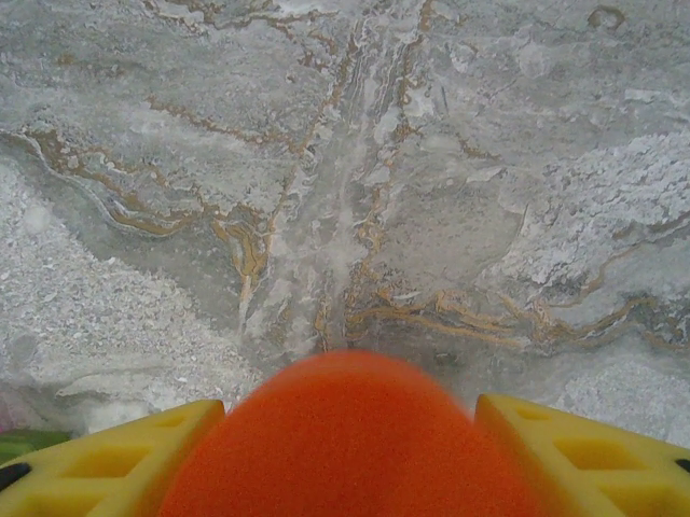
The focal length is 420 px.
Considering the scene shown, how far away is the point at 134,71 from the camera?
0.187 m

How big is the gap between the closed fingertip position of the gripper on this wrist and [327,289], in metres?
0.078

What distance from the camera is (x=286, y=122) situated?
7.04 inches

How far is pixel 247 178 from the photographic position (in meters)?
0.176

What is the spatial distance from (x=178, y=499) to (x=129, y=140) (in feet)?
0.523

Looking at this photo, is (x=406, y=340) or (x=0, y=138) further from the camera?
(x=0, y=138)

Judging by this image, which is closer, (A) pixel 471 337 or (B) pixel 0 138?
(A) pixel 471 337

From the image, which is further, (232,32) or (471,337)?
(232,32)

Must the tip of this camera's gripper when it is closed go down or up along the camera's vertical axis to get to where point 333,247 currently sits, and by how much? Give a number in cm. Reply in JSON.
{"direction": "up", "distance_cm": 4.0}

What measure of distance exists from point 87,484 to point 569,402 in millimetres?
156

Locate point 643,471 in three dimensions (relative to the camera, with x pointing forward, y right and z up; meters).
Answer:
(0.061, 0.044, -0.031)

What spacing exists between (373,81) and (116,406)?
170mm

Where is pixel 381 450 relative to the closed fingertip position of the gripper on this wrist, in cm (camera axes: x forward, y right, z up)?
(-2.2, 0.5, 0.3)

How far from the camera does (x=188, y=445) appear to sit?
75 mm

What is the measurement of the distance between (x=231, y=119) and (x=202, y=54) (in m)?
0.035

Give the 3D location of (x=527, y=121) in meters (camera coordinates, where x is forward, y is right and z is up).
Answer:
(0.172, 0.075, 0.057)

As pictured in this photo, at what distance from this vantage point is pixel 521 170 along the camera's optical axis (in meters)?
0.170

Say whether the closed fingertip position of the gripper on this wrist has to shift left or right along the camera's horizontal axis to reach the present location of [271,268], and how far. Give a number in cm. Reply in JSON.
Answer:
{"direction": "left", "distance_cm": 3.1}

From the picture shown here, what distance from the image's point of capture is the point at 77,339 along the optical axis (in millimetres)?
171

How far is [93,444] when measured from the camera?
7.1 centimetres

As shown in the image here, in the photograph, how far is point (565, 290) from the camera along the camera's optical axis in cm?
16.2

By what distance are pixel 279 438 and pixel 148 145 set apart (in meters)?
0.154

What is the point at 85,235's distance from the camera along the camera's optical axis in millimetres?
177

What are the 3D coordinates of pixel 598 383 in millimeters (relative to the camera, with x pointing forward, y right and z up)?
(156, 95, -47)
